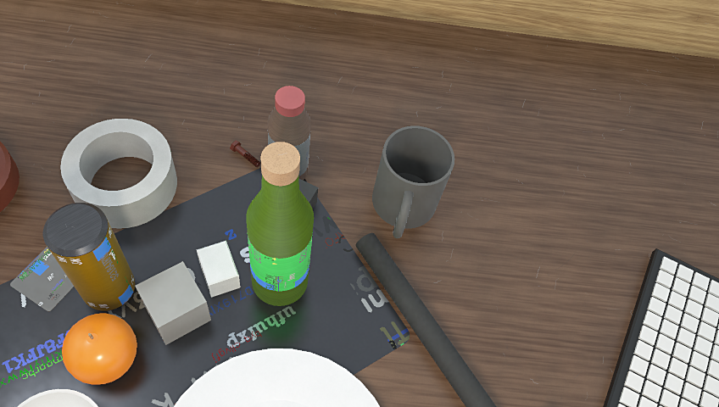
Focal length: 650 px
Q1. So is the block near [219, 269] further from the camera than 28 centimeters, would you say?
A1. yep

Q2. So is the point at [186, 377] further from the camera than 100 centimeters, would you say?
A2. nope

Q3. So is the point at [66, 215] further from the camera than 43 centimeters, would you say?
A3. yep

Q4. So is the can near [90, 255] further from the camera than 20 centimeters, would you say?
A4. yep

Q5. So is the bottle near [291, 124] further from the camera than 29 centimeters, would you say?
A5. yep

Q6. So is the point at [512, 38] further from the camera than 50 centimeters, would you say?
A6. yep

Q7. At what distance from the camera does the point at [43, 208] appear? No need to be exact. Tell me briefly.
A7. 71 centimeters from the camera.

